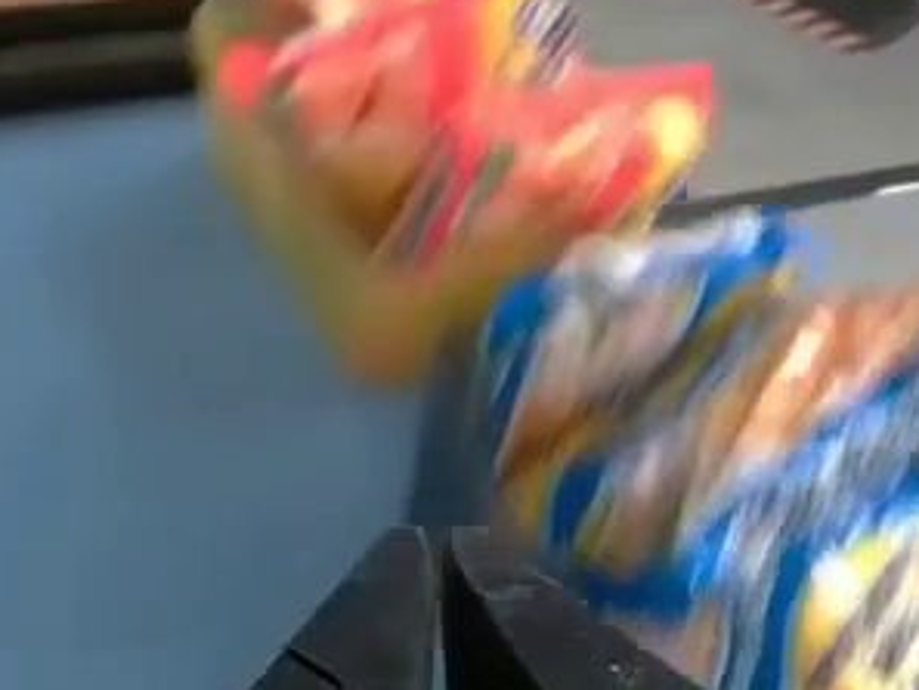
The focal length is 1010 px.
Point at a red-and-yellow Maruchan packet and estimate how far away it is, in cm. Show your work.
Location: (561, 156)
Edge pixels: (531, 88), (559, 234)
Span in the image = √((559 - 531)² + (234 - 88)²) = 149 px
Physical span ≈ 4.8 cm
Depth = focal length · physical span / span in the image = 1010 · 4.8 / 149 = 32.5 cm
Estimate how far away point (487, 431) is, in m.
0.276
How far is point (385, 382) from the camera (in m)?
0.380
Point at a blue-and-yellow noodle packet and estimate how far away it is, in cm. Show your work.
Location: (608, 326)
Edge pixels: (584, 242), (663, 385)
Span in the image = √((663 - 584)² + (385 - 242)²) = 163 px
Physical span ≈ 4.7 cm
Depth = focal length · physical span / span in the image = 1010 · 4.7 / 163 = 29.1 cm
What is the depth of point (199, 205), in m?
0.438
